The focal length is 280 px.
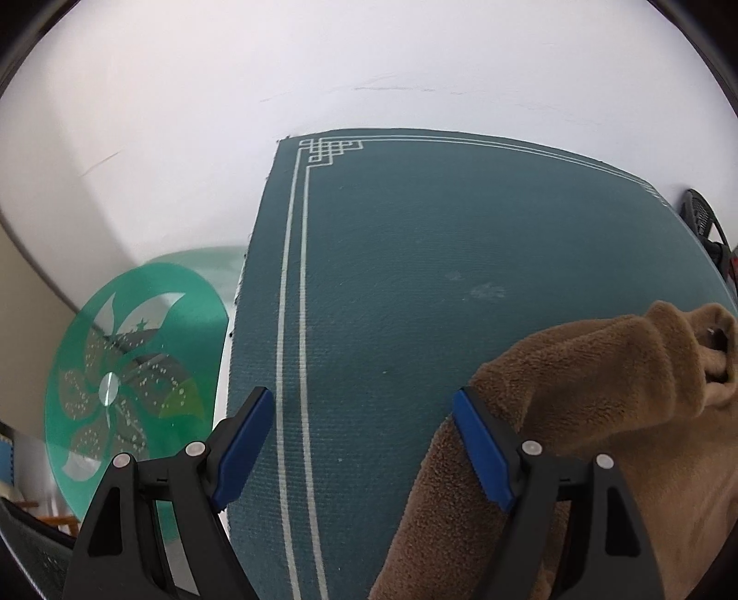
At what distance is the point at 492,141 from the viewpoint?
29.5 cm

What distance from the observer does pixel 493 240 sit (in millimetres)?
182

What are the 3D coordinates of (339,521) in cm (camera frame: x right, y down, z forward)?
(-1.0, 8.4, 9.2)

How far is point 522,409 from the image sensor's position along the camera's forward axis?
0.104m

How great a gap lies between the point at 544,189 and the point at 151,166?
49.2 cm

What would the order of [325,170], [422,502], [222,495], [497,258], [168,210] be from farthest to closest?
[168,210] → [325,170] → [497,258] → [422,502] → [222,495]

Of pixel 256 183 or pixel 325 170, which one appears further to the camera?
pixel 256 183

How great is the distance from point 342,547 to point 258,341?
0.348ft

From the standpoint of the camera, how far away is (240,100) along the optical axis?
0.239m

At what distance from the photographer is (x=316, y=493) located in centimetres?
9.9

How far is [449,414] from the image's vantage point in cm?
11.7

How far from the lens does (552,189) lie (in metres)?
0.235

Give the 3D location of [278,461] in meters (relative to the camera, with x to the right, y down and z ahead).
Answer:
(-0.037, 0.063, 0.106)

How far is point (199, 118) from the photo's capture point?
243mm

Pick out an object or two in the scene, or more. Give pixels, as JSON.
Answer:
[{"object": "fleece", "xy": [600, 393]}]

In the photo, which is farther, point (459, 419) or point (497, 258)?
point (497, 258)

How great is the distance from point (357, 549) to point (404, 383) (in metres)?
0.078

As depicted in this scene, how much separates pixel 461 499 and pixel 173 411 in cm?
32.9
